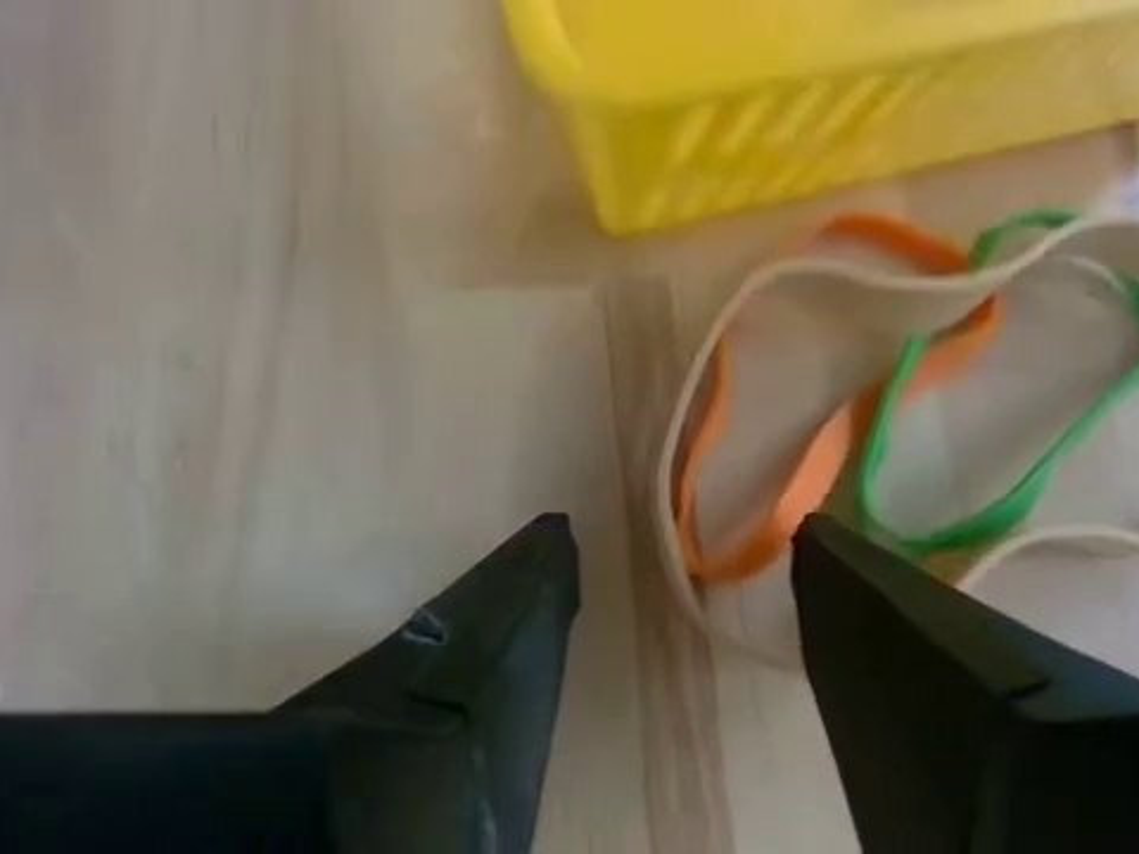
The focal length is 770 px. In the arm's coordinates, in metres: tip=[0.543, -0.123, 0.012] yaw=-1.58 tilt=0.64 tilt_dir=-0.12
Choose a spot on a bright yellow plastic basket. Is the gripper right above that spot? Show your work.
Bright yellow plastic basket: at (864, 84)
Going straight down, the gripper lands at: (683, 559)
Offset right in the image ≈ 0.015 m
Offset up in the image ≈ 0.048 m
Image right, in the arm's axes = (cos(yaw), sin(yaw)) = (cos(-1.58), sin(-1.58)) = (-0.009, -1.000)
Image up, in the arm's axes = (-sin(yaw), cos(yaw)) = (1.000, -0.009)
Move = offset right × image right + offset up × image up = 0.015 × (-0.009, -1.000) + 0.048 × (1.000, -0.009) = (0.048, -0.015) m
Goal = tip + move = (0.543, -0.123) + (0.048, -0.015) = (0.591, -0.138) m
Distance to move = √(0.048² + (-0.015)²) = 0.050 m
Lined up (within 0.02 m)? 0.050 ≥ 0.02, so no
